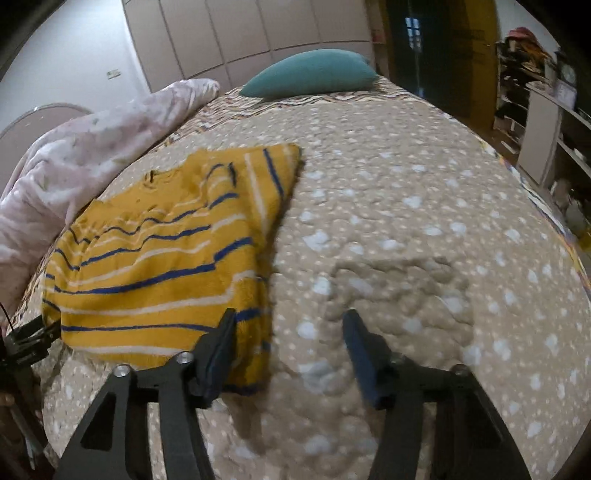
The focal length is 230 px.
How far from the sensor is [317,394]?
4.14 inches

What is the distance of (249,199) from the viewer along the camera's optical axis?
179 millimetres

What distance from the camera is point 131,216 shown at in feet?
0.737

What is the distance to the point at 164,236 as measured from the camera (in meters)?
0.164

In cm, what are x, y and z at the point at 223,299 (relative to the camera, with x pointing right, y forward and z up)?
(-4.0, 13.0, -2.7)

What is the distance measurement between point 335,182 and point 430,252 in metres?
0.113

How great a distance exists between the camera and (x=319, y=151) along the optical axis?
265 mm

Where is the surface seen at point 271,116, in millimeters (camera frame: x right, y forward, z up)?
(-43, 435, 301)

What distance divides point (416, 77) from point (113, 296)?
10.558 feet

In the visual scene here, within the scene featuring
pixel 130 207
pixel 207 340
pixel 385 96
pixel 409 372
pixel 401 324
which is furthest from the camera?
pixel 385 96

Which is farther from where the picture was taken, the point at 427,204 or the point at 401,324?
the point at 427,204

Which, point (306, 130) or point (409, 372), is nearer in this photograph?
point (409, 372)

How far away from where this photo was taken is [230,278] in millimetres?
130

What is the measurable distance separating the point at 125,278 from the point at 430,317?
21.5 cm

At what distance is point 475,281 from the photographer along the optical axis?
0.116 m

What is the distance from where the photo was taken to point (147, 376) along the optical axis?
0.062m

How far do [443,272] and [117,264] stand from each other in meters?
0.254

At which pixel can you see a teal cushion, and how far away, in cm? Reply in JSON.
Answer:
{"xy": [310, 74], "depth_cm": 50.5}
